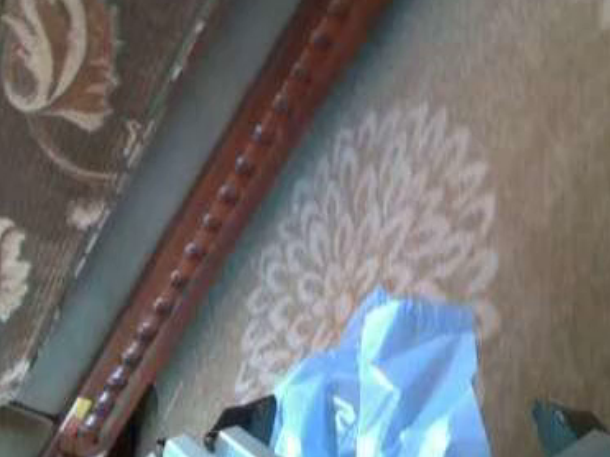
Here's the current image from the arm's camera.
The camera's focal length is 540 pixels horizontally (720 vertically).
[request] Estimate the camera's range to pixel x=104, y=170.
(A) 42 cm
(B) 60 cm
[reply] (B) 60 cm
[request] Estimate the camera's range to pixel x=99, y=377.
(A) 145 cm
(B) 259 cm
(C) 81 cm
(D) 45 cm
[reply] (C) 81 cm
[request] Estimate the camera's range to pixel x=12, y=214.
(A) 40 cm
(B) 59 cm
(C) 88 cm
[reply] (B) 59 cm
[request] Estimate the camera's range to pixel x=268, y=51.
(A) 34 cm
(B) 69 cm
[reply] (B) 69 cm
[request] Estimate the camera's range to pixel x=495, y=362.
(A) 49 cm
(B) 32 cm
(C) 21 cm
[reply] (A) 49 cm
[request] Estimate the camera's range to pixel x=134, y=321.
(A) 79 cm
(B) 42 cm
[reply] (A) 79 cm
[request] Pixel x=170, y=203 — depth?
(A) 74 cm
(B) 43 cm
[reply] (A) 74 cm
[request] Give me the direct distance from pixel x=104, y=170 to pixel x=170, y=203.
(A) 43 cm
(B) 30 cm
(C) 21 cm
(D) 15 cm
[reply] (D) 15 cm
